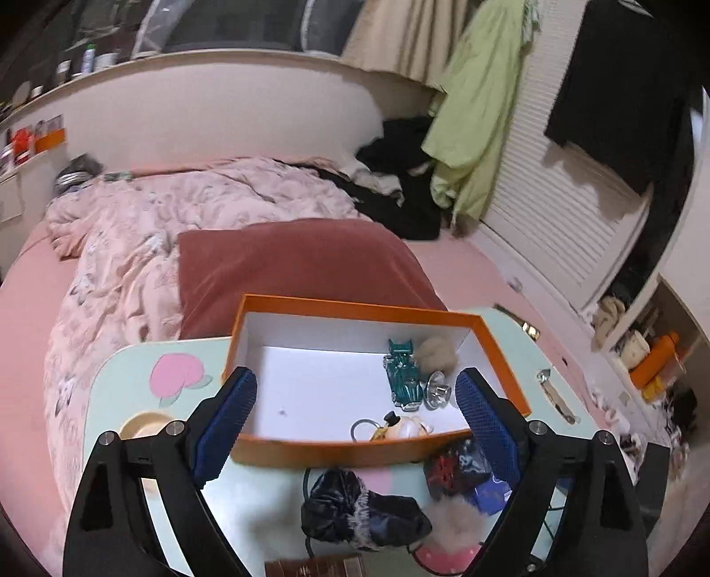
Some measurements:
Checking: how far is the beige pompom at (x=437, y=353) from my camera right now, in cm?
Answer:
26.0
I want to know how far the orange box at (x=368, y=451) is from the camera. I need it in cm.
Answer:
15.9
Of the spot at (x=452, y=144) and the teal toy car at (x=403, y=377), which is a longer way from the camera?
Answer:
spot at (x=452, y=144)
What is the distance between the camera and the spot at (x=476, y=297), in cm?
Answer:
77.4
From the camera, how far is the spot at (x=332, y=69), in cm?
Answer:
92.4
